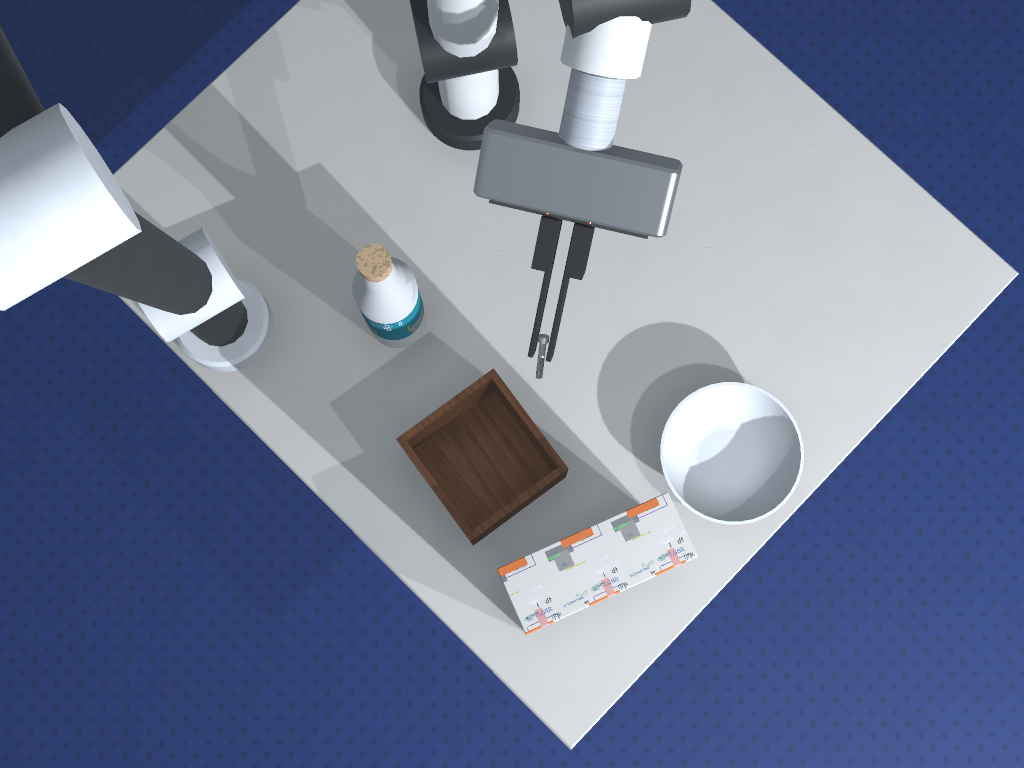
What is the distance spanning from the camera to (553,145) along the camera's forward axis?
1000 mm

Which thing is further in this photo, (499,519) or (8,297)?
(499,519)

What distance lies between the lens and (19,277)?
64.2 centimetres

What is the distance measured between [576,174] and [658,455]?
417 millimetres

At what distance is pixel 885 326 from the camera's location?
1.358 metres

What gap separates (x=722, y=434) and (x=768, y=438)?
0.046 metres

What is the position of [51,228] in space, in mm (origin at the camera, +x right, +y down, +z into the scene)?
(-222, -75, 633)

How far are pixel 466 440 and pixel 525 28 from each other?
17.78 inches

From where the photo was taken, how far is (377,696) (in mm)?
1921

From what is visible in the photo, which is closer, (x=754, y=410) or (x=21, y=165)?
(x=21, y=165)

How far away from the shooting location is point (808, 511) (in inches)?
77.31

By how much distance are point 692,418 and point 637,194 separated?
38.1 cm

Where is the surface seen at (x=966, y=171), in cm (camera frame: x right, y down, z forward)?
(71.0, -33.2, 205.3)

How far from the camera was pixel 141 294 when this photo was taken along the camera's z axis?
0.918 metres

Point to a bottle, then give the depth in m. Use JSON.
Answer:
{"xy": [388, 297], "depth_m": 1.192}

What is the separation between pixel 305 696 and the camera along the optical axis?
1.921 m

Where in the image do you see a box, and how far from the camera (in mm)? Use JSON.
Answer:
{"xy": [596, 563], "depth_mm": 1122}

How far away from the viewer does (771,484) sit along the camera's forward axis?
131.5cm

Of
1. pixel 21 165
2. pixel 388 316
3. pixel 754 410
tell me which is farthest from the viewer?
pixel 754 410
